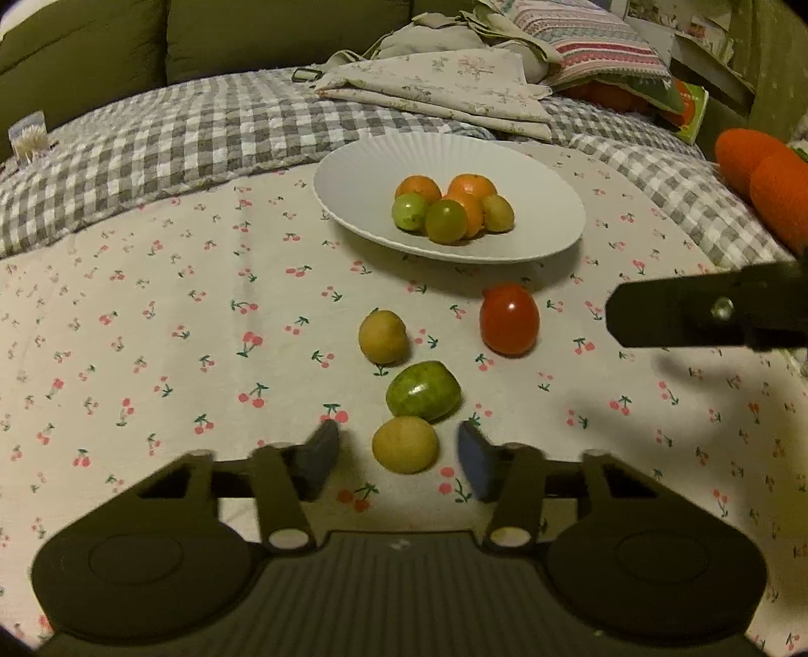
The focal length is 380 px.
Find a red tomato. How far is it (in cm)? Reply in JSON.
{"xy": [509, 318], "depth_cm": 19.4}
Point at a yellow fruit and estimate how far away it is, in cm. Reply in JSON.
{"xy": [382, 344], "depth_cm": 19.1}
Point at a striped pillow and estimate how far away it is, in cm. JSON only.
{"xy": [596, 45], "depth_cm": 43.4}
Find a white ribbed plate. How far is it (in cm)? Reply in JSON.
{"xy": [353, 167], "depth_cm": 29.2}
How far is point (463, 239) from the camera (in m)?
0.26
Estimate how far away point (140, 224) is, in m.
0.28
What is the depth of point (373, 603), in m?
0.05
